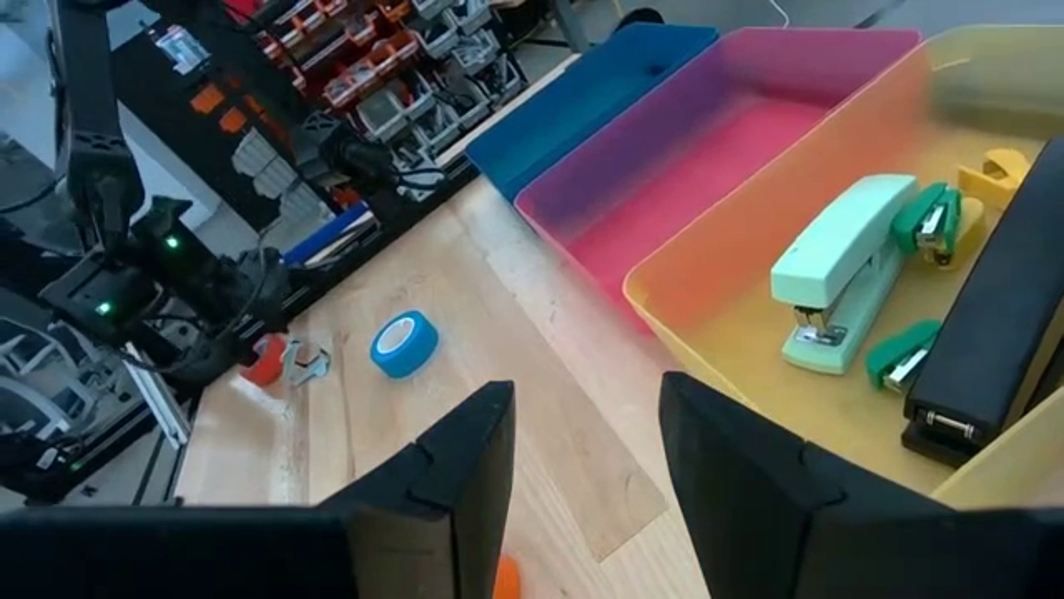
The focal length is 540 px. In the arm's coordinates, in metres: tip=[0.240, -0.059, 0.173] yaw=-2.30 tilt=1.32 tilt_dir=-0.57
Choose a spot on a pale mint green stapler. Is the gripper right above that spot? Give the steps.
Pale mint green stapler: pixel (837, 268)
Going straight down, the gripper lands: below the picture
Offset right in the picture ≈ 0.083 m
Offset up in the picture ≈ 0.136 m
Picture right, in the arm's axes = (cos(yaw), sin(yaw)) = (cos(-2.30), sin(-2.30)) = (-0.666, -0.746)
Picture up, in the arm's axes = (-sin(yaw), cos(yaw)) = (0.746, -0.666)
Move = offset right * picture right + offset up * picture up = 0.083 * (-0.666, -0.746) + 0.136 * (0.746, -0.666) = (0.046, -0.152) m
Target = tip + move = (0.240, -0.059) + (0.046, -0.152) = (0.286, -0.211) m
Distance to move = sqrt(0.046^2 + (-0.152)^2) = 0.159 m
Lined up (within 0.02 m)? 0.159 >= 0.02, so no
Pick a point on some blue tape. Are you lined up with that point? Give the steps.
Blue tape: pixel (408, 338)
Going straight down, the gripper lands: below the picture
Offset right in the picture ≈ -0.232 m
Offset up in the picture ≈ 0.291 m
Picture right, in the arm's axes = (cos(yaw), sin(yaw)) = (cos(-2.30), sin(-2.30)) = (-0.666, -0.746)
Picture up, in the arm's axes = (-sin(yaw), cos(yaw)) = (0.746, -0.666)
Move = offset right * picture right + offset up * picture up = -0.232 * (-0.666, -0.746) + 0.291 * (0.746, -0.666) = (0.372, -0.021) m
Target = tip + move = (0.240, -0.059) + (0.372, -0.021) = (0.612, -0.080) m
Distance to move = sqrt(0.372^2 + (-0.021)^2) = 0.373 m
Lined up (within 0.02 m)? 0.373 >= 0.02, so no
